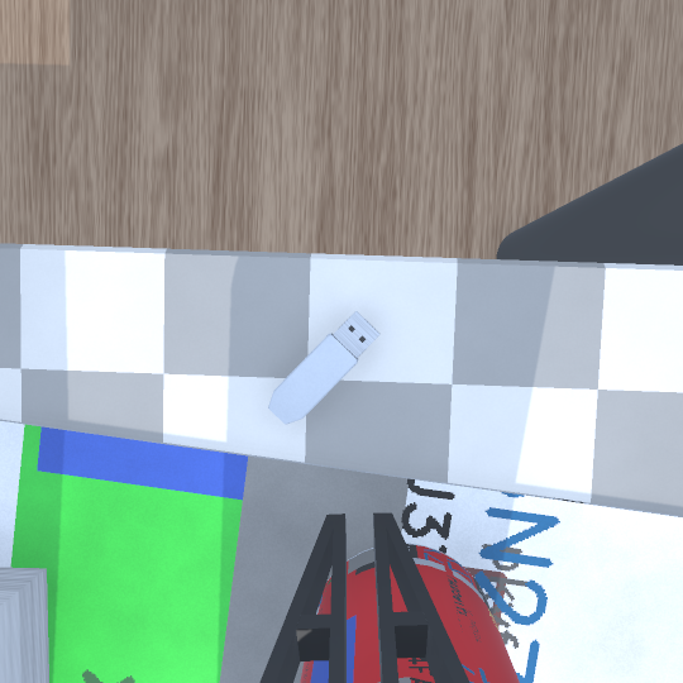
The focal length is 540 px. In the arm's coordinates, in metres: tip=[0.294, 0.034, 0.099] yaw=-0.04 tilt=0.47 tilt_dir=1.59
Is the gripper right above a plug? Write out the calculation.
Plug: pixel (321, 369)
Where the gripper would land: (363, 445)
Error right in the image ≈ -0.014 m
Error up in the image ≈ 0.029 m
Image right, in the arm's axes = (cos(yaw), sin(yaw)) = (cos(-0.04), sin(-0.04)) = (0.999, -0.040)
Image up, in the arm's axes = (-sin(yaw), cos(yaw)) = (0.040, 0.999)
Move = error right × image right + error up × image up = -0.014 × (0.999, -0.040) + 0.029 × (0.040, 0.999) = (-0.013, 0.030) m
Goal = tip + move = (0.294, 0.034) + (-0.013, 0.030) = (0.281, 0.064) m
Distance to move = √((-0.013)² + 0.030²) = 0.033 m
Lined up (within 0.02 m)? 0.033 ≥ 0.02, so no
